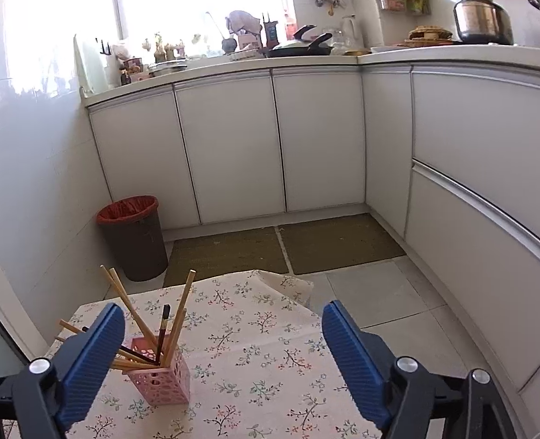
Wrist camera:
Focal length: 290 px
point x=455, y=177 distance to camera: 698 millimetres.
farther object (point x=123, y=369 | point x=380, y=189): Point x=380, y=189.
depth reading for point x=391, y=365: 71 millimetres.
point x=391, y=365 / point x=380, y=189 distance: 1241 millimetres.
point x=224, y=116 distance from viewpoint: 1142 millimetres.
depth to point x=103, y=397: 365 millimetres.
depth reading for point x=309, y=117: 1190 millimetres.
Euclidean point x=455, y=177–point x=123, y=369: 887 millimetres.
